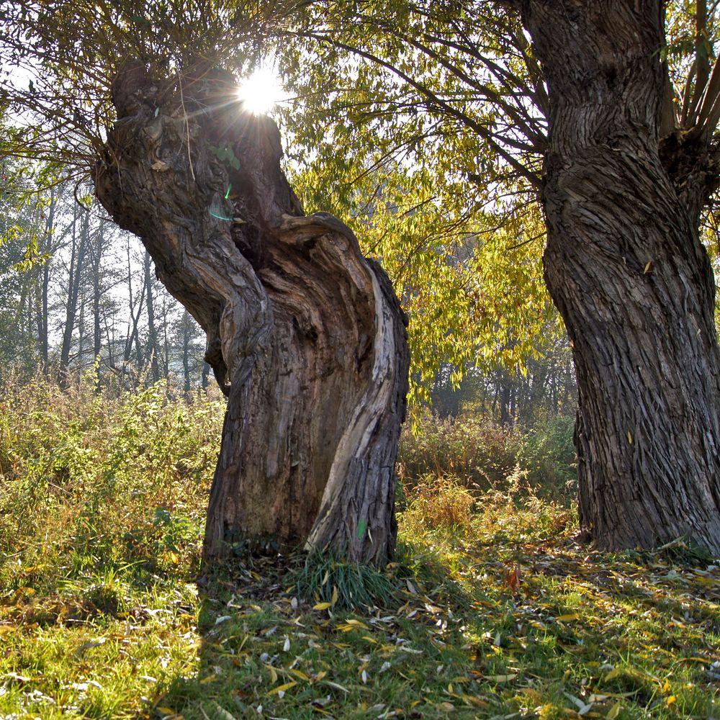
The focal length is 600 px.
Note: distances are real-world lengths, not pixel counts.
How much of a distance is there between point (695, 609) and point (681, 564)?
97 centimetres

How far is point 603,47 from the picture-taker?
5.37m

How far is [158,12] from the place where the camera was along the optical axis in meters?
4.92

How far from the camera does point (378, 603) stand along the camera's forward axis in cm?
363

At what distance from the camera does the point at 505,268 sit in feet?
29.2

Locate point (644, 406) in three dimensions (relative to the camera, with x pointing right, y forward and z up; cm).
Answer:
(238, 498, -39)

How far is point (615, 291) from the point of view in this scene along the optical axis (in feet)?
16.9

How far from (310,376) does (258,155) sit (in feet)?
7.11

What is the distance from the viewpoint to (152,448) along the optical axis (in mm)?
6277

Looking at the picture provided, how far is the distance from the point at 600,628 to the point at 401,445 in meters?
8.81

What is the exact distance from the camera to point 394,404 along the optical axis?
4434mm

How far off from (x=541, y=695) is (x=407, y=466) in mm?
9147

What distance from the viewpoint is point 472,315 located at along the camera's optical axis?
885 cm

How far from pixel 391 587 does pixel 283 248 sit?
2968 millimetres

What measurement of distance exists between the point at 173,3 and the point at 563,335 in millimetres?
6885

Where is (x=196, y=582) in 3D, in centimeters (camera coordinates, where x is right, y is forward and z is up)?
(-104, 381, -142)

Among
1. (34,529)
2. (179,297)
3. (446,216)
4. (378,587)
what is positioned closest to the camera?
(378,587)

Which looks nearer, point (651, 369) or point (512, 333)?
point (651, 369)

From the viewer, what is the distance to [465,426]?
42.6 feet

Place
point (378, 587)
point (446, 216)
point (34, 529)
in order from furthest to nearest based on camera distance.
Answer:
1. point (446, 216)
2. point (34, 529)
3. point (378, 587)

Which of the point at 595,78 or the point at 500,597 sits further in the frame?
the point at 595,78

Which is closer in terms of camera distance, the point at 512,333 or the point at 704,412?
the point at 704,412

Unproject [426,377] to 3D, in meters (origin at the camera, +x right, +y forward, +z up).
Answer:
(0.94, 8.38, -0.25)
